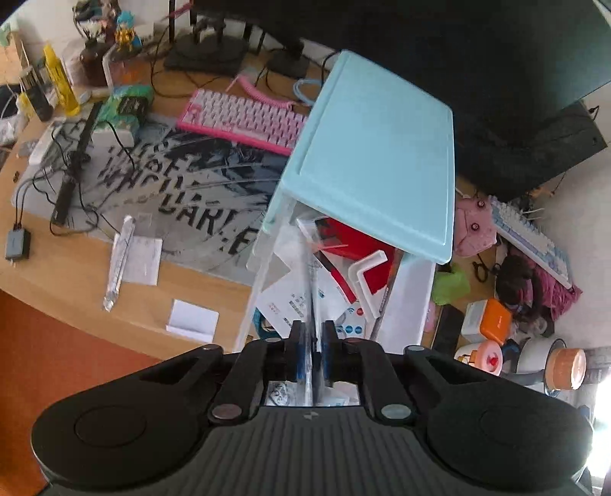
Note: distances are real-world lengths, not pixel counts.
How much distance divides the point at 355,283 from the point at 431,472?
0.246 metres

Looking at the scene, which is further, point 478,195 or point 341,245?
point 478,195

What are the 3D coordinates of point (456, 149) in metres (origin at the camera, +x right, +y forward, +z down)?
(0.366, 0.617, -0.289)

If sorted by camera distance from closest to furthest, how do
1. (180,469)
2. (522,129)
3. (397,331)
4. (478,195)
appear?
(180,469), (397,331), (522,129), (478,195)

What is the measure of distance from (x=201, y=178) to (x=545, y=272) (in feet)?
2.962

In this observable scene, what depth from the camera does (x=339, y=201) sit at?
20.5 centimetres

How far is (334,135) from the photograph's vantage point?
0.725 ft

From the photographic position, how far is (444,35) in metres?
0.259

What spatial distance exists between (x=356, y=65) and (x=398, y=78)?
0.056 metres

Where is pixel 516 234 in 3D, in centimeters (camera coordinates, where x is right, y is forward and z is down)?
(56.6, 63.9, -8.0)

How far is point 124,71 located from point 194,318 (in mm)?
565

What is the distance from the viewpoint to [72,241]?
1.194 feet

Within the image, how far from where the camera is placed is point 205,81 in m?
0.517

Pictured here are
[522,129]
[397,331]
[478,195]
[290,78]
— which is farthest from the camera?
[478,195]

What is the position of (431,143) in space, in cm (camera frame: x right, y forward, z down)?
(12.5, 26.3, -12.6)

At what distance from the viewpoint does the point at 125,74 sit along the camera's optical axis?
0.431m

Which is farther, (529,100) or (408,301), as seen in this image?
(529,100)

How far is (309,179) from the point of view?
201 millimetres

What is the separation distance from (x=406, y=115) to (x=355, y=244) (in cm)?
15.1

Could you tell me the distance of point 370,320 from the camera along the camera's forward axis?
11.05 inches

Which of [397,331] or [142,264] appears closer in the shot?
[397,331]

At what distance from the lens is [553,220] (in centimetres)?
74.1

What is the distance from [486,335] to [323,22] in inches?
25.24
